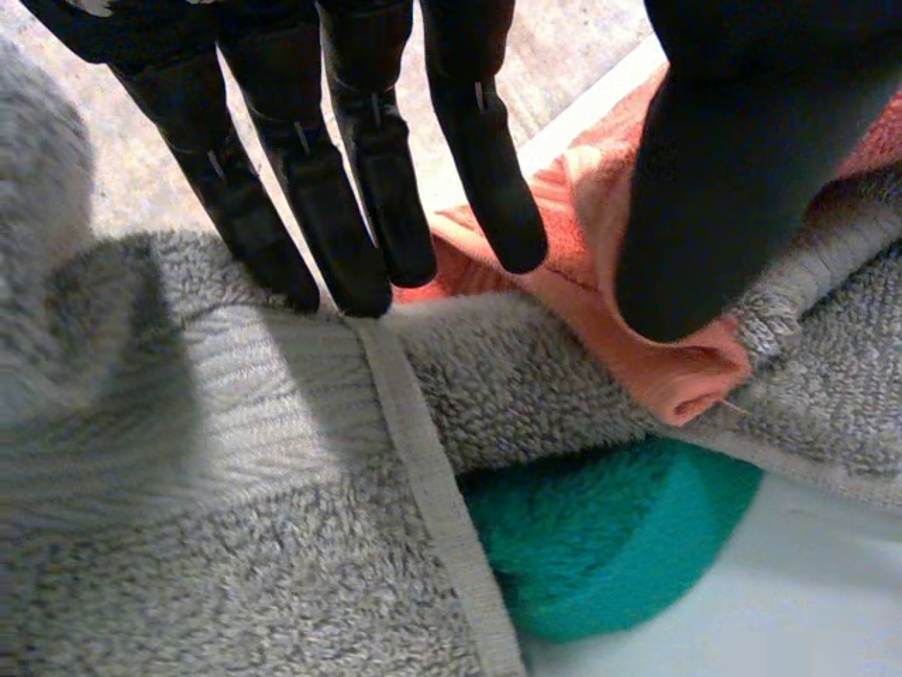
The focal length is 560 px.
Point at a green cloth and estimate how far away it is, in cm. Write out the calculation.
Position in the image: (608, 545)
Edge pixels: (607, 449), (641, 622)
Size in the image = sqrt((641 - 607)**2 + (622 - 449)**2) = 176 px
True size ~ 3.5 cm
Depth = focal length * true size / size in the image = 560 * 3.5 / 176 = 11.1 cm
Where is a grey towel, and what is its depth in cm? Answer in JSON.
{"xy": [213, 466], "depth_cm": 10.1}
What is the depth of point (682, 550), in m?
0.11
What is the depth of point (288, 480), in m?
0.10
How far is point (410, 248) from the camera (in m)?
0.13
